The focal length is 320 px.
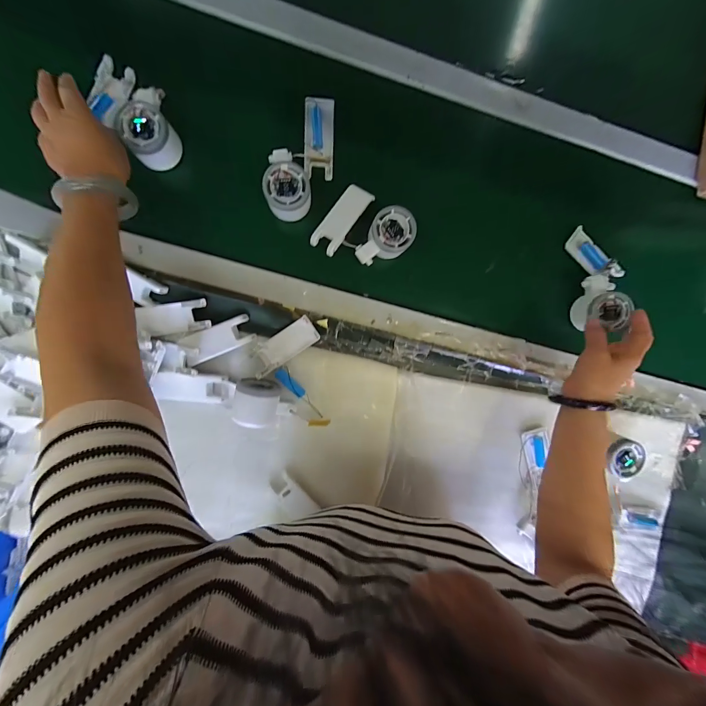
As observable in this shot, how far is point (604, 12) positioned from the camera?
51.5 cm

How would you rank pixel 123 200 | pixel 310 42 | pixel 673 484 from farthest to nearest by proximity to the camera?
pixel 673 484, pixel 310 42, pixel 123 200

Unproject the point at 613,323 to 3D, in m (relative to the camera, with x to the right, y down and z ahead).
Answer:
(0.373, -0.042, 0.452)

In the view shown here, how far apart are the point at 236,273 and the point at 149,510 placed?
1.100ft

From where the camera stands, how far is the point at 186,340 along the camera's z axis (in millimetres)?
431

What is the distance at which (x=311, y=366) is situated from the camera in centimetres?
45.9

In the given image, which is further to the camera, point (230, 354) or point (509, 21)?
point (509, 21)

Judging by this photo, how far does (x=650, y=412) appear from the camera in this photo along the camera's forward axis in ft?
1.67

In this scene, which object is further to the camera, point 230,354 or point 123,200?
point 230,354

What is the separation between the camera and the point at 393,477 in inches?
19.34

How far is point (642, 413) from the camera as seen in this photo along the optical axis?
1.667 feet

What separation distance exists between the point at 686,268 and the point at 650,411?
635 millimetres

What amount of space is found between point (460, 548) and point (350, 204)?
17.38 inches

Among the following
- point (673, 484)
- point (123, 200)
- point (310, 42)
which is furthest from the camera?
point (673, 484)

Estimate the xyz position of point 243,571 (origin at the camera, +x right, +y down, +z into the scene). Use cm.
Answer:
(-6.7, 13.5, 19.5)

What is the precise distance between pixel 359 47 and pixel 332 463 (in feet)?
1.96

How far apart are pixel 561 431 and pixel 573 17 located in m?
0.69

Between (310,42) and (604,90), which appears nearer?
(310,42)

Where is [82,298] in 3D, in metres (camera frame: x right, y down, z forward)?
(-0.222, -0.045, 0.260)

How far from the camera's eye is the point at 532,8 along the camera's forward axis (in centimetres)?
55.0

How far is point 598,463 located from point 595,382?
0.312 ft

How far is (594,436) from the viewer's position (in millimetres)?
379

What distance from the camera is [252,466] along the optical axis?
1.536ft
